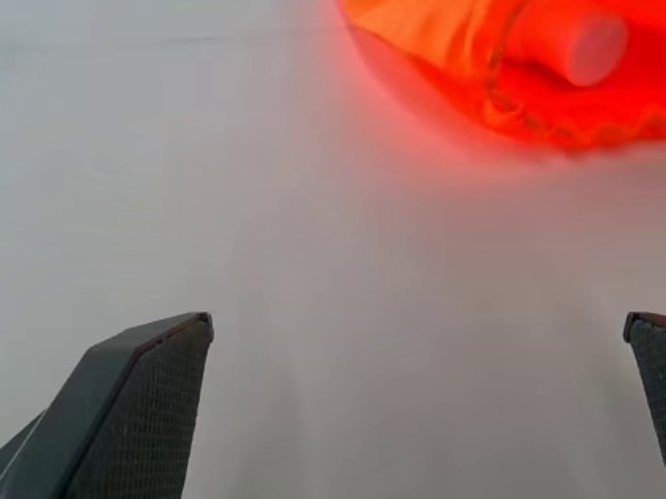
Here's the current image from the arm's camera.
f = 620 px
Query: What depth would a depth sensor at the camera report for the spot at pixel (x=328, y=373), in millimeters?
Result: As far as I can tell, the spot at pixel (x=328, y=373) is 142 mm from the camera.
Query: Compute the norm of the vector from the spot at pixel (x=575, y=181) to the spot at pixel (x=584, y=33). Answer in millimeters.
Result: distance from the spot at pixel (x=575, y=181) to the spot at pixel (x=584, y=33) is roughly 50 mm
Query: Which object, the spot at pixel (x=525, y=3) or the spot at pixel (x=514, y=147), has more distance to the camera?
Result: Depth comparison of the spot at pixel (x=525, y=3) and the spot at pixel (x=514, y=147): the farther is the spot at pixel (x=514, y=147).
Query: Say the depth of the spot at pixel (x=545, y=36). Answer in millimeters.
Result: The spot at pixel (x=545, y=36) lies at roughly 212 mm from the camera.
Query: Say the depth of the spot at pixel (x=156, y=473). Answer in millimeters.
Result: The range from the camera to the spot at pixel (x=156, y=473) is 76 mm.
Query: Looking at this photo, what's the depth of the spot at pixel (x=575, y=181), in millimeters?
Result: The spot at pixel (x=575, y=181) appears at a camera distance of 196 mm.
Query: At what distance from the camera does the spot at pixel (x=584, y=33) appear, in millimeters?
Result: In this image, the depth of the spot at pixel (x=584, y=33) is roughly 203 mm.
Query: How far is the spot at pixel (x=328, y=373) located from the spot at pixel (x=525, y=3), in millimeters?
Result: The actual distance between the spot at pixel (x=328, y=373) and the spot at pixel (x=525, y=3) is close to 116 mm.
